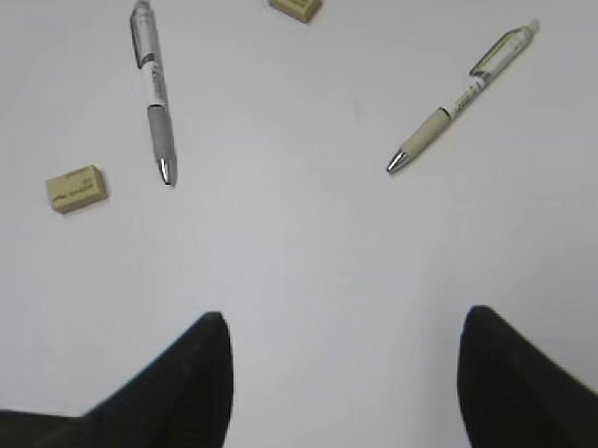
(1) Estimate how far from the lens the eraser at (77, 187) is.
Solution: 34.9 centimeters
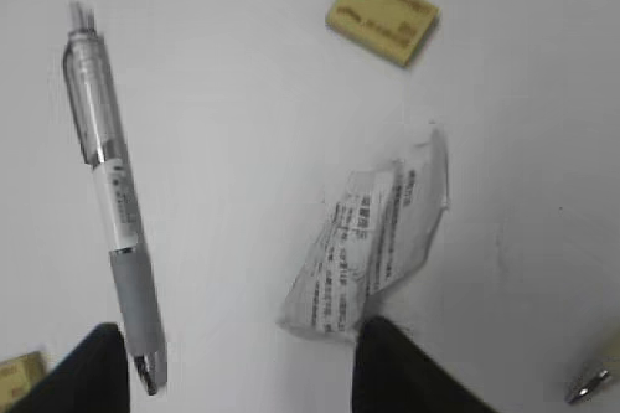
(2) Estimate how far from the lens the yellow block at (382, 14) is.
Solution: 20.6 centimeters
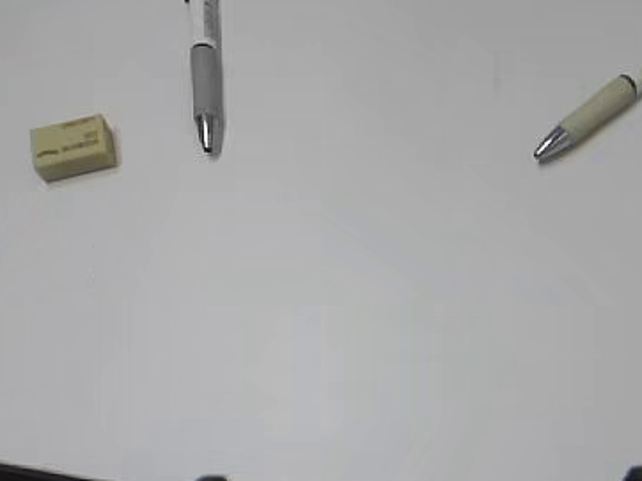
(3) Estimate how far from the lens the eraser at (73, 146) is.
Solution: 37.8 centimeters
